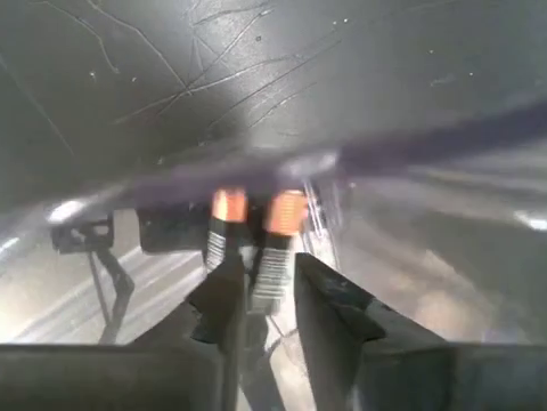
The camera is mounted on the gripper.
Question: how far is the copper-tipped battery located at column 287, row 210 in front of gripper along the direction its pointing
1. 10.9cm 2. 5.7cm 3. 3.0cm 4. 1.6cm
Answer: 3

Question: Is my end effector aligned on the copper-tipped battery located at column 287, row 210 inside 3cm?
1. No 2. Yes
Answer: 2

